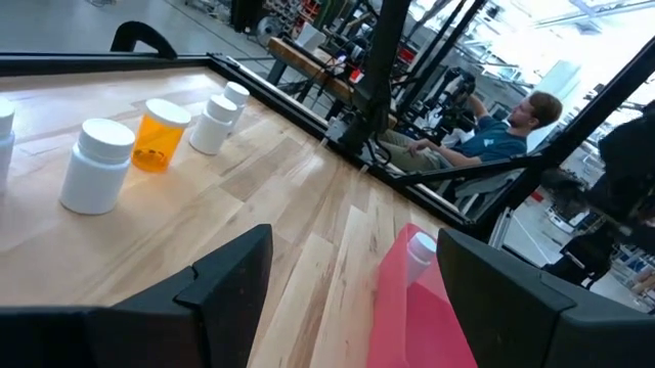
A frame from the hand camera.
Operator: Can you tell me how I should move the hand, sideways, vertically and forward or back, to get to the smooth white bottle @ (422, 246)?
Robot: Right: 10.3 centimetres, then down: 15.4 centimetres, then forward: 26.2 centimetres.
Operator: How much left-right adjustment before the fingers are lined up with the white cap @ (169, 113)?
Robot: Left: 17.3 centimetres.
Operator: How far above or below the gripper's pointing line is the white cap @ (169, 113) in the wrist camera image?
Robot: Up: 1.1 centimetres.
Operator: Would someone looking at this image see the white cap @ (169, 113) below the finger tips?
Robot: No.
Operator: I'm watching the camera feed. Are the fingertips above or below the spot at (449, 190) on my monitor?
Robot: Below.
